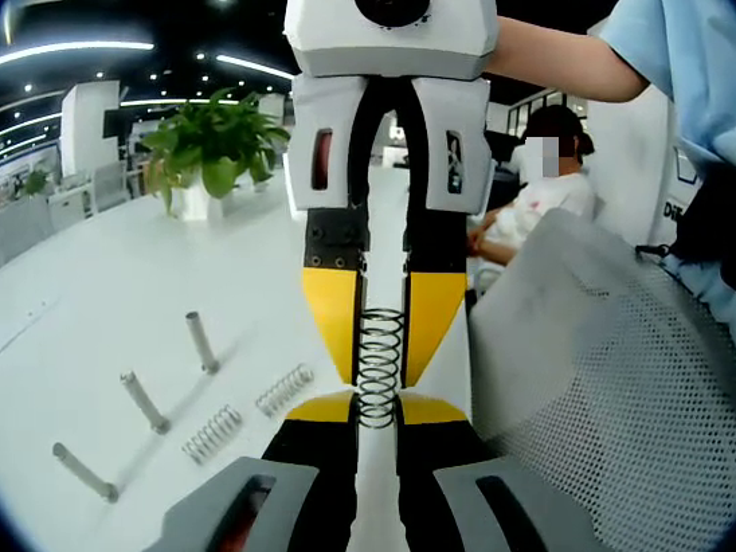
From the lens, point x=233, y=71 is about 3992 millimeters away.
From the lens, point x=336, y=112 is about 100 millimeters away.
From the lens, point x=184, y=190 is about 539 millimeters away.
From the lens, point x=329, y=251 is about 108 millimeters away.
From the lens, point x=284, y=284 is about 360 millimeters away.
